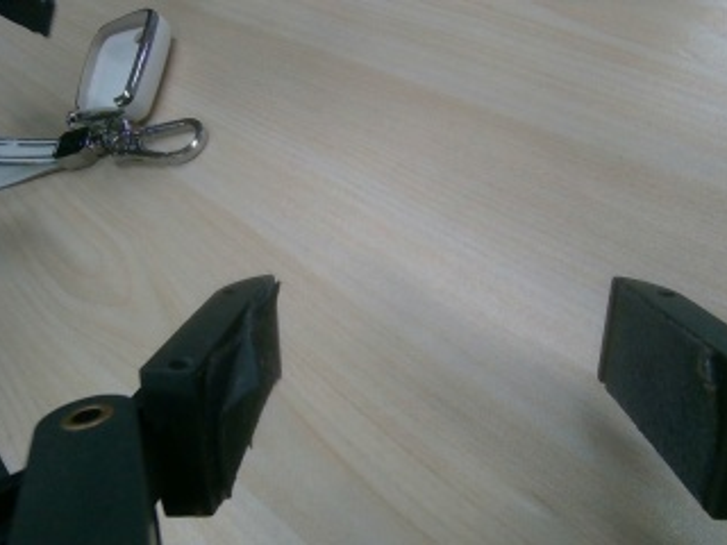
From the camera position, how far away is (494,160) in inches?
6.35

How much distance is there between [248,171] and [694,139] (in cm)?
15.4

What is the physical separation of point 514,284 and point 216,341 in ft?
0.306

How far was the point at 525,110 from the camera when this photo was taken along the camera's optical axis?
0.166 m

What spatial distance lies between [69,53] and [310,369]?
256mm

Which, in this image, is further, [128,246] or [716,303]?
[128,246]

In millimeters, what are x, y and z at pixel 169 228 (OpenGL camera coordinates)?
(-75, 17, -196)

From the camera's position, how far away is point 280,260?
0.563 ft

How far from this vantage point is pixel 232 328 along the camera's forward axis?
0.261 ft

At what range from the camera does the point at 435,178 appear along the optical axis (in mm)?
166

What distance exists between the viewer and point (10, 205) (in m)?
0.238

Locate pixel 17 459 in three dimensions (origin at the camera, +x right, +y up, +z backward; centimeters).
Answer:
(-11.3, -6.1, -16.8)

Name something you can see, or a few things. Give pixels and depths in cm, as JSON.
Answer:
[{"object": "fob", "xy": [123, 62], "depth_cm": 23.7}]

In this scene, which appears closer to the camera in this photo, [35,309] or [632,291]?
[632,291]

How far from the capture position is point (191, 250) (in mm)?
187

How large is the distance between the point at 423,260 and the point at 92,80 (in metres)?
0.192

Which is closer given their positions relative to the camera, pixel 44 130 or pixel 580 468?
pixel 580 468

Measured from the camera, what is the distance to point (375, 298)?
15.3 centimetres
